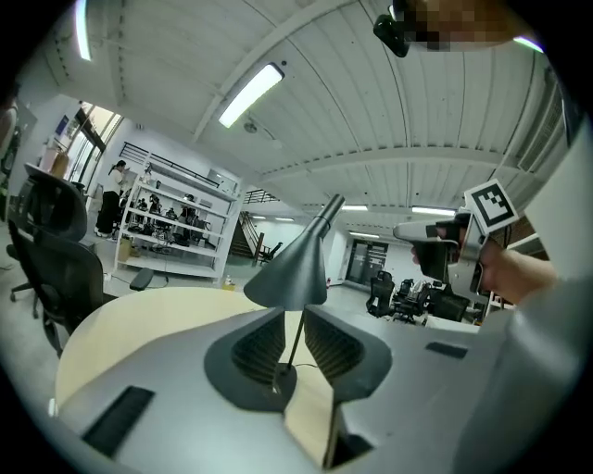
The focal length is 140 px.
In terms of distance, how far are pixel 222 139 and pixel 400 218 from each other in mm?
5560

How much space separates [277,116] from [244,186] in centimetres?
201.4

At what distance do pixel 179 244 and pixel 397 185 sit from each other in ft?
15.164

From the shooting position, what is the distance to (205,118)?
1654mm

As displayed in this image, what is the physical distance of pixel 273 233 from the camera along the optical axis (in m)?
6.593

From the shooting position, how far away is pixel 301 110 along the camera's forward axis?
1.565 meters

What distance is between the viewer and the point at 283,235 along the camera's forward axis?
20.722 feet

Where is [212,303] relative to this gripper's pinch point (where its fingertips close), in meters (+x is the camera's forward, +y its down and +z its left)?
(0.506, 0.285, 0.432)

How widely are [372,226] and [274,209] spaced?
436.9cm

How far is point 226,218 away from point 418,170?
413.7 cm

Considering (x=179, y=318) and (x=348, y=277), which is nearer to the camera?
(x=179, y=318)

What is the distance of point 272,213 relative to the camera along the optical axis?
6214 mm

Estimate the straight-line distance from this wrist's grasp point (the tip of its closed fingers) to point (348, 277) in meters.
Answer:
6.832

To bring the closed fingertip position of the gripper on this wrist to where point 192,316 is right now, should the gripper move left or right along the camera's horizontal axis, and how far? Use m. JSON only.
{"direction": "left", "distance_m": 0.427}

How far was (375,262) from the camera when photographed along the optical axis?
576.7cm

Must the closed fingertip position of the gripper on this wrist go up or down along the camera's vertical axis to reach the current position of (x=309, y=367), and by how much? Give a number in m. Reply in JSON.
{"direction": "down", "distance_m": 0.384}

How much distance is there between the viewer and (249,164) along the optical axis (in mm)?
3393

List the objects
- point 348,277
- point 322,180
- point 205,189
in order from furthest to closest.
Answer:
point 348,277, point 322,180, point 205,189

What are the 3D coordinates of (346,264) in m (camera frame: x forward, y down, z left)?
(6.296, 1.289, -2.386)

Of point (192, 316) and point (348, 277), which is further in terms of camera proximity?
point (348, 277)

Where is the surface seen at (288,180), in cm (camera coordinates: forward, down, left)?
(380.8, -161.2, 20.8)

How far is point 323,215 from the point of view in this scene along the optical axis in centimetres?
33.9

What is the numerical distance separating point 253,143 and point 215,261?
9.238 feet

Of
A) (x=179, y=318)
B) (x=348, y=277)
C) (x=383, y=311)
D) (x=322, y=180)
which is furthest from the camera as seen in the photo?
(x=348, y=277)

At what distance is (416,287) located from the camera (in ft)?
11.335

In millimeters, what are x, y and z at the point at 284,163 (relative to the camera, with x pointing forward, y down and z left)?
(3031, -1706, 256)

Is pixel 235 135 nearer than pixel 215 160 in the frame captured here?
Yes
